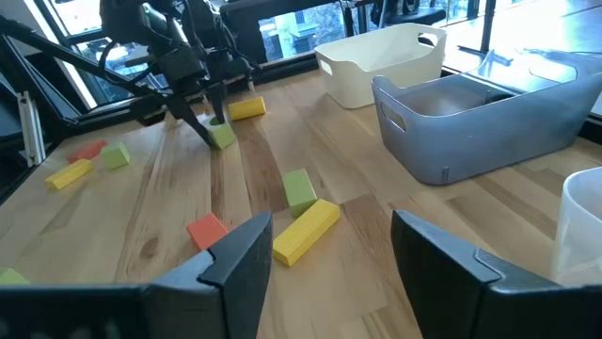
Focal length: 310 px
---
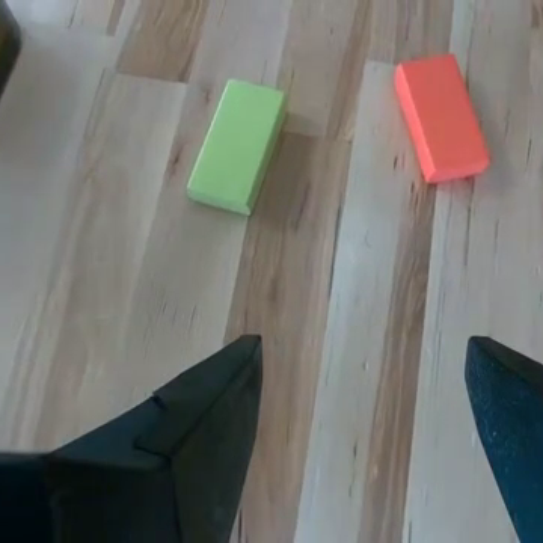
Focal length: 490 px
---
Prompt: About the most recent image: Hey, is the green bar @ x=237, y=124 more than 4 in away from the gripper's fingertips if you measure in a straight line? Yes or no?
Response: yes

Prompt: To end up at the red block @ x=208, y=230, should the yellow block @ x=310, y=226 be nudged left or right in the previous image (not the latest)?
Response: left

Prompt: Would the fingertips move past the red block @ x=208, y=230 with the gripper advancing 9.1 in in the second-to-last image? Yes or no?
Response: yes

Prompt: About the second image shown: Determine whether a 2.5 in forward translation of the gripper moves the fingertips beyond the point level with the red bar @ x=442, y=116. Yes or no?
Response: no

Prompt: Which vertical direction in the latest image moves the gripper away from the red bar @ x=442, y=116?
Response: down

